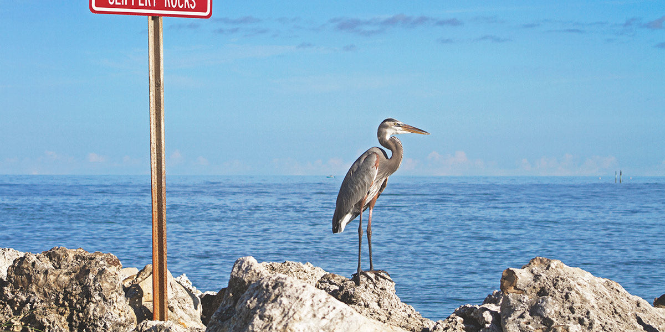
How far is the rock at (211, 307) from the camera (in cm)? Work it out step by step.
Edge pixels: (226, 287), (202, 323)
Real size ≈ 38.7 cm
Size in pixels = √((226 − 202)² + (323 − 287)²) = 43 px
Focal length ≈ 1220 px
Depth = focal length × real size / size in pixels = 1220 × 38.7 / 43 = 1098.0 cm
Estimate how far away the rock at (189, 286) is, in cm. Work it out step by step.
Edge pixels: (178, 276), (202, 294)
Real size ≈ 29.0 cm
Size in pixels = √((202 − 178)² + (294 − 276)²) = 30 px
Depth = focal length × real size / size in pixels = 1220 × 29.0 / 30 = 1179.3 cm
